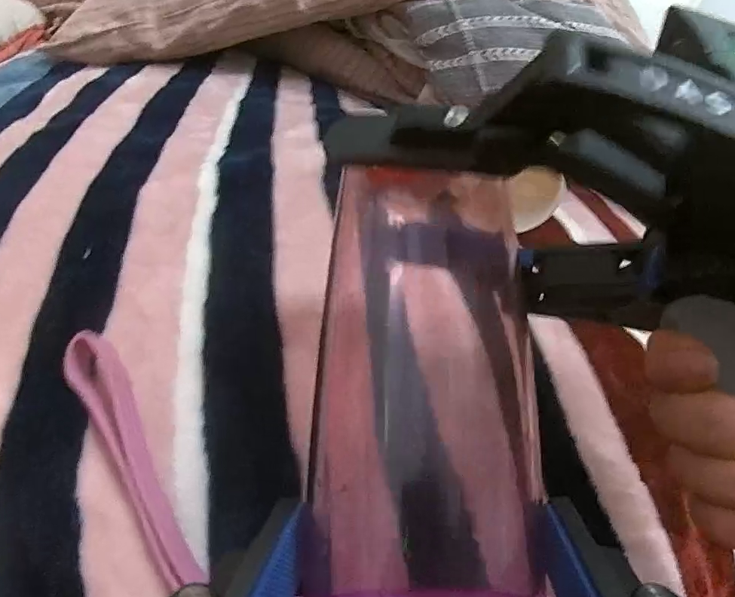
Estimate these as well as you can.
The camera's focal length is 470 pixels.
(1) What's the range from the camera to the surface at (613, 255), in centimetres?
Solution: The camera is 15.1 cm from the surface at (613, 255).
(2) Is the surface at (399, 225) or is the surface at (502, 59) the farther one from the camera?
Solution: My answer is the surface at (502, 59).
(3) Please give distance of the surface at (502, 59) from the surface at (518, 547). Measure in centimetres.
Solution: Straight line: 42.2 cm.
